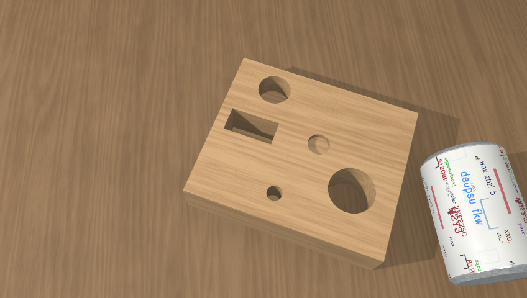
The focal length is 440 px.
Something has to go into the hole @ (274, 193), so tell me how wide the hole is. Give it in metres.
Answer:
0.014
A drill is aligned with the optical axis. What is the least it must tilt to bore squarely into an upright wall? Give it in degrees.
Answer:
65
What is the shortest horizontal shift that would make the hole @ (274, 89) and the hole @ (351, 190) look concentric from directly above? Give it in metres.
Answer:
0.121
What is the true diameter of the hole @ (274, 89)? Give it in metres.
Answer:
0.031
